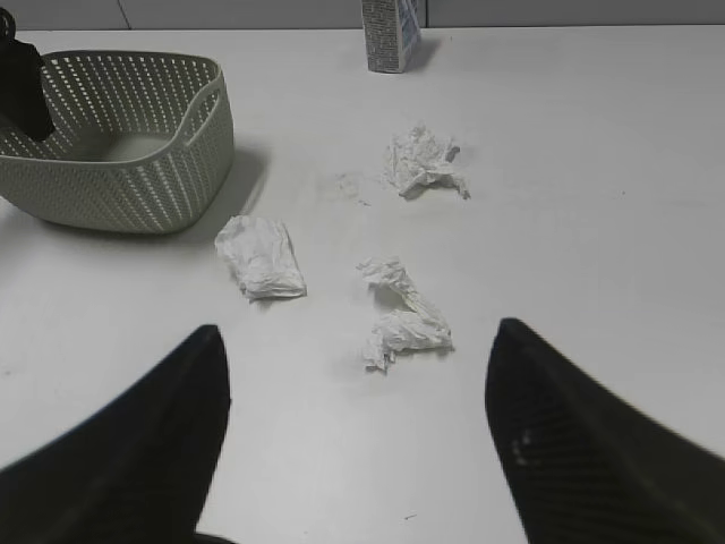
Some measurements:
Poking the basket near 94,175 so it moves toward the image's vertical centre line: right or left side?
(1) right (2) left
(2)
Pushing the basket near 94,175 from its left side in the image, would it travel toward the middle or the edge of the photo?
(1) the middle (2) the edge
(1)
